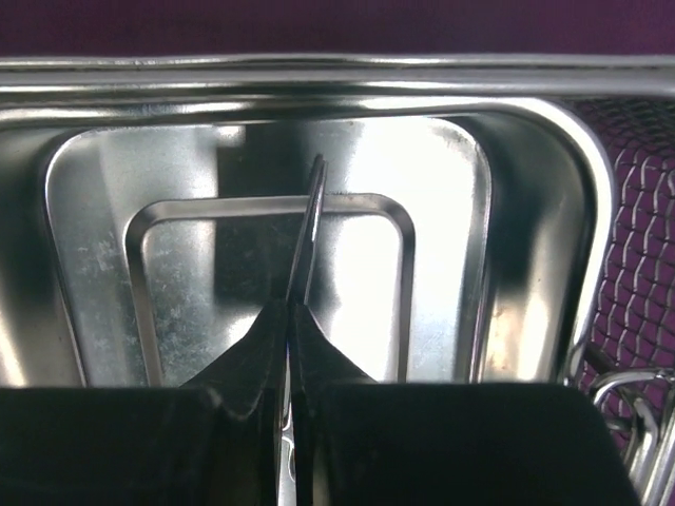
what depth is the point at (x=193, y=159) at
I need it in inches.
5.5
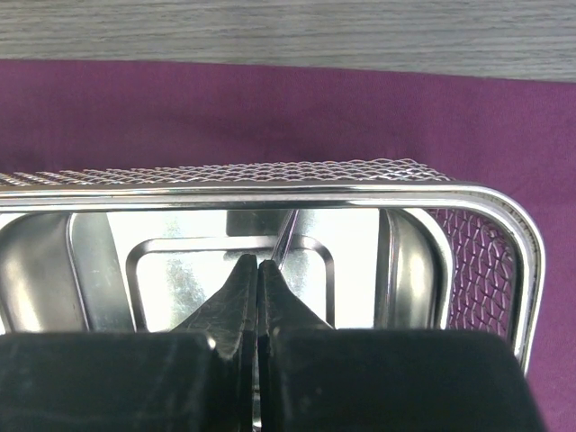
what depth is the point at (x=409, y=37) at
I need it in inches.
5.9
